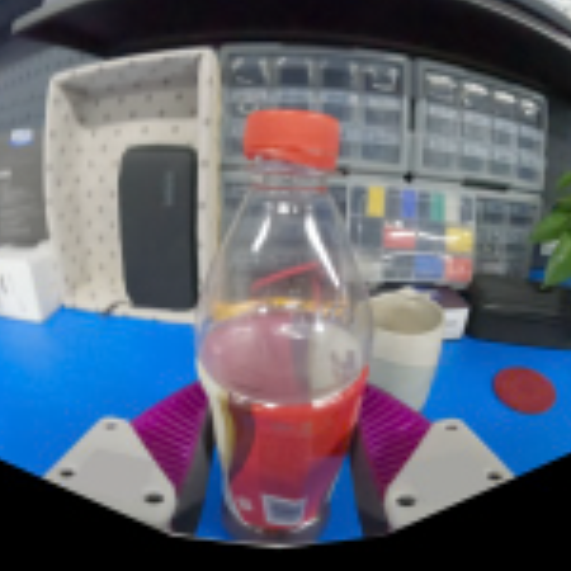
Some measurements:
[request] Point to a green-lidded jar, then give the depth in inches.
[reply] There isn't a green-lidded jar in this view.
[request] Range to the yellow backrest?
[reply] This photo doesn't show any yellow backrest.
[request] Find a blue table. Give the pixel, then the depth in inches.
[reply] (24, 386), 10.1 in
